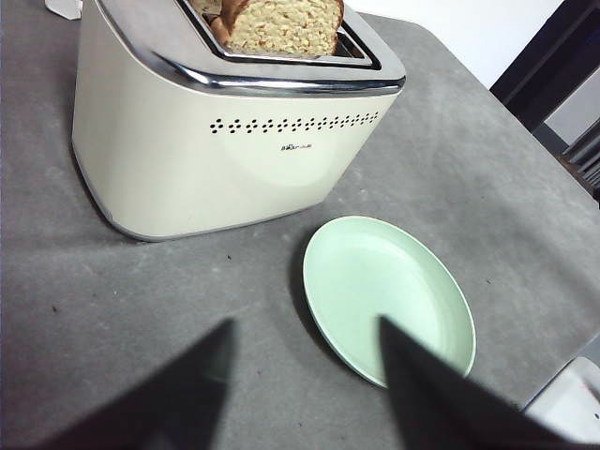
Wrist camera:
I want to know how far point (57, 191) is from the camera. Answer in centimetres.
approximately 36.8cm
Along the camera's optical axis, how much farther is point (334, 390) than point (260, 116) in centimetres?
approximately 7.5cm
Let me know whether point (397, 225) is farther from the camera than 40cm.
yes
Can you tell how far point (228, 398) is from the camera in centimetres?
approximately 32.2cm
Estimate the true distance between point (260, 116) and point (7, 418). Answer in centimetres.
approximately 24.7cm
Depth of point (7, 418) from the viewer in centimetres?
approximately 25.8cm
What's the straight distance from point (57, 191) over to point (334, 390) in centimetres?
approximately 29.3cm
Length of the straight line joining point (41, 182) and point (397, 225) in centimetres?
approximately 39.8cm
